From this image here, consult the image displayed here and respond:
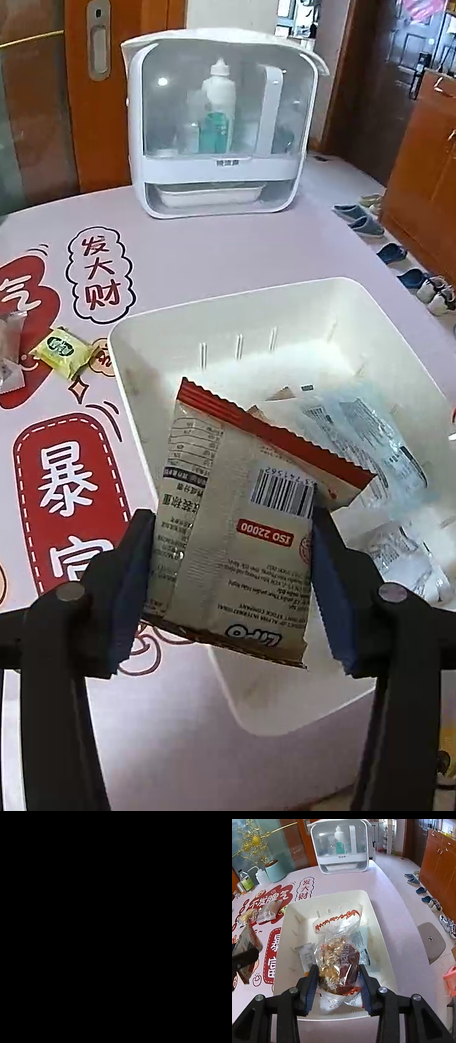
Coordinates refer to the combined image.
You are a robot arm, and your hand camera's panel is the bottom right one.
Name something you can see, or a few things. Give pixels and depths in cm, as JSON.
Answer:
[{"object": "white bin", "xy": [291, 912], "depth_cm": 33.1}]

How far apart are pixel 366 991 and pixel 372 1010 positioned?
0.75 inches

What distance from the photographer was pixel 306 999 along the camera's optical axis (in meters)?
0.066

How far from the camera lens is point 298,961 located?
308mm

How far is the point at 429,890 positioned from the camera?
1462 mm

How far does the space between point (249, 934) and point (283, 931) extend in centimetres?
15.5

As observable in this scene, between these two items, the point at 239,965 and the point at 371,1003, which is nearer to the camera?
the point at 371,1003

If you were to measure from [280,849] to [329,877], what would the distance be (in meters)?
0.412

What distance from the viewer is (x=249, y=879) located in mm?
560

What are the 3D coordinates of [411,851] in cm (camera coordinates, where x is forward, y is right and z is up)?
(206.0, 170.2, 198.8)

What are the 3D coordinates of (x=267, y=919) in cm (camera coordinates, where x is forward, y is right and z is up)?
(38.8, -29.3, 4.8)

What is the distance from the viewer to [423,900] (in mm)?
1377

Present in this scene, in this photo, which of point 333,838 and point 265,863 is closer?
point 333,838

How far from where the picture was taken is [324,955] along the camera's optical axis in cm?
11.0

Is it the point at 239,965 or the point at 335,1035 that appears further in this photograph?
the point at 335,1035

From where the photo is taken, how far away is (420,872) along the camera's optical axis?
156.9 cm

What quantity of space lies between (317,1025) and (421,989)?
277 mm

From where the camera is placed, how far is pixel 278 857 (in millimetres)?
577
